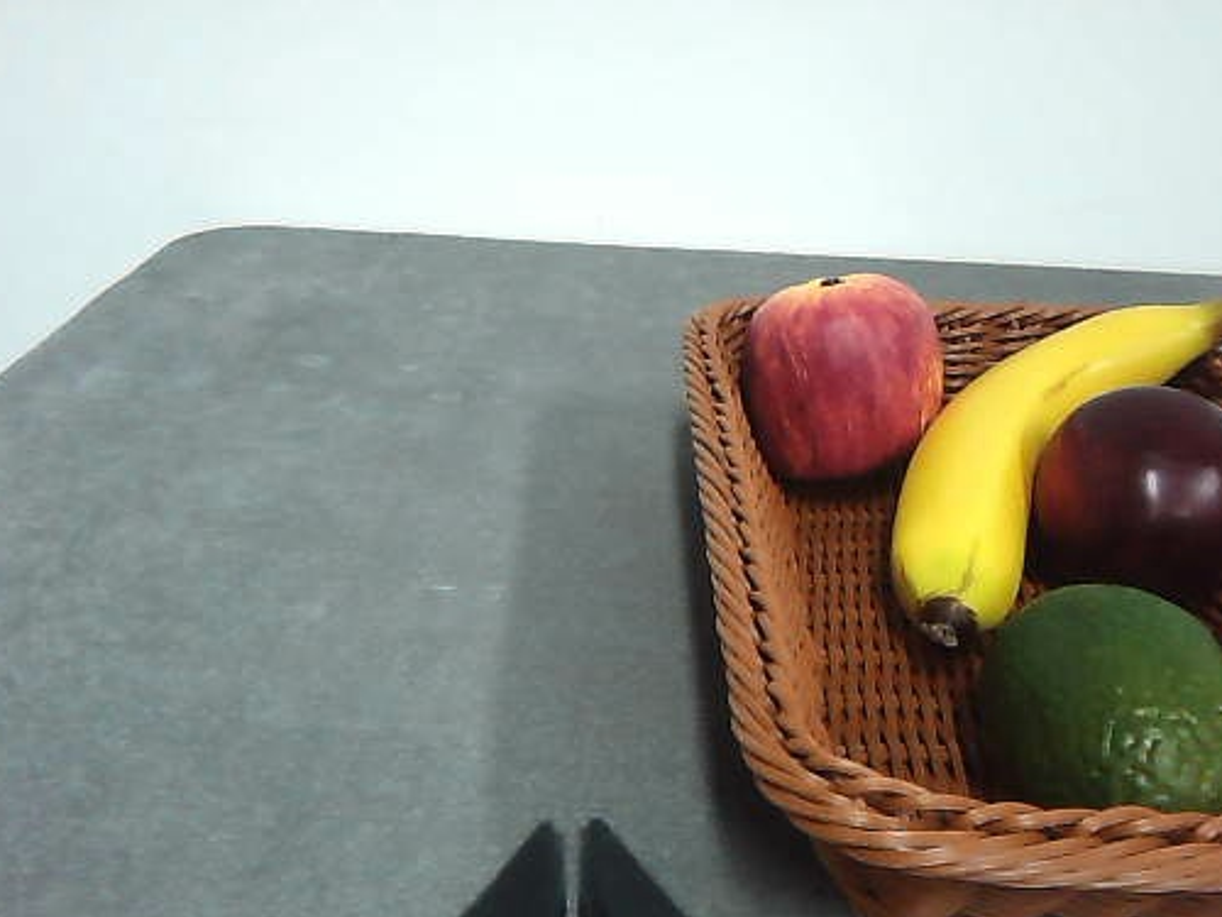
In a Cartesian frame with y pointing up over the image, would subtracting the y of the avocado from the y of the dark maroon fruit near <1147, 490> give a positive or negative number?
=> positive
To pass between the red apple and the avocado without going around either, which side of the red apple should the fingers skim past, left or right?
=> right
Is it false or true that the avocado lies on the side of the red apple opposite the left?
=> true
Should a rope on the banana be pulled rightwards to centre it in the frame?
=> no
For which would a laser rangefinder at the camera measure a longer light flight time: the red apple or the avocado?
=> the red apple
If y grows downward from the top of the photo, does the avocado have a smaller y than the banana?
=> no
